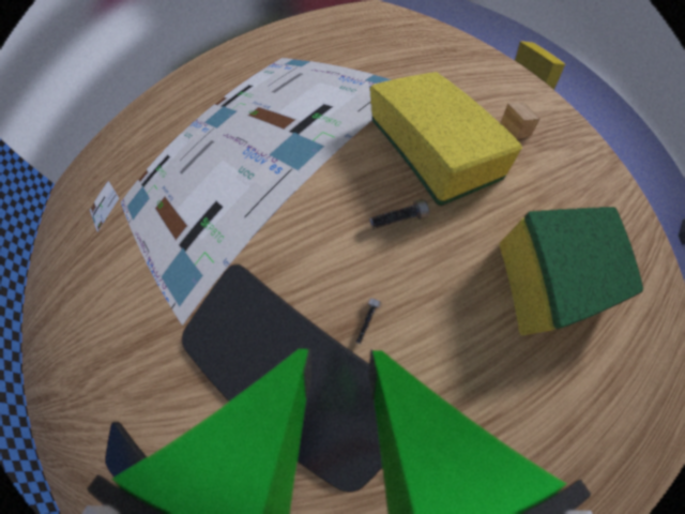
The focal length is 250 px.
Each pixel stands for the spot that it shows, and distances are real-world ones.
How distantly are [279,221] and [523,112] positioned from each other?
0.224m

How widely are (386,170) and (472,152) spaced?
0.064 metres

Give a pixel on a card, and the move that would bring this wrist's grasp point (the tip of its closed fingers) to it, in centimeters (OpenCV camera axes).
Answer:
[103, 205], offset (-33.2, -11.4, 13.2)

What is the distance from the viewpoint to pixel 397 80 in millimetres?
156

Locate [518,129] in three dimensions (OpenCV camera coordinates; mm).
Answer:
(153, -111, 158)

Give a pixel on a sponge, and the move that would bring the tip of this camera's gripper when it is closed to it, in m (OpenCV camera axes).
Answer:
(568, 266), offset (0.114, -0.037, -0.006)

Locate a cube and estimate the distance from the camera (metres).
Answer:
(519,120), 0.152 metres

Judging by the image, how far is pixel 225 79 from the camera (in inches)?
10.99

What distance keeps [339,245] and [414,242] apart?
46 millimetres

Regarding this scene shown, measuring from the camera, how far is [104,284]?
0.578 feet

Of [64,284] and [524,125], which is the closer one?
[524,125]

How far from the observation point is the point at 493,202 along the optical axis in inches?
5.87

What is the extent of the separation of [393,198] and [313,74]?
0.675ft

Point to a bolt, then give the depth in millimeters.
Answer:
[368, 318], 130 millimeters

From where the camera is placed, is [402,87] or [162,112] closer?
[402,87]

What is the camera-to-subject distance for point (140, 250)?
7.10 inches

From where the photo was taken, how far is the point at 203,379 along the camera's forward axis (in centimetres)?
13.2

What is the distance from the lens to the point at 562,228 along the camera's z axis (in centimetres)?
9.5

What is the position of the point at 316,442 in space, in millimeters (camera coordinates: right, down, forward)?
(-14, 98, 105)

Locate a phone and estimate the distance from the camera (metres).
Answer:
(262, 338), 0.130 metres

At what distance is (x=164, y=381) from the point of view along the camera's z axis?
0.440 ft

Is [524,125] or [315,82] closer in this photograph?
[524,125]
